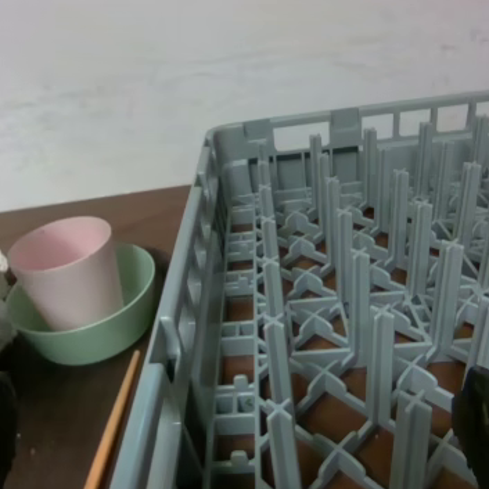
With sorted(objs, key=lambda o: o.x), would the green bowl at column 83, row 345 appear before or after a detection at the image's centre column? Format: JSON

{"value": "before"}

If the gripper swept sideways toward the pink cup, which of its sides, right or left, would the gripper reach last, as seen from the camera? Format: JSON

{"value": "left"}

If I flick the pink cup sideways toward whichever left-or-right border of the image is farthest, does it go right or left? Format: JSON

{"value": "right"}

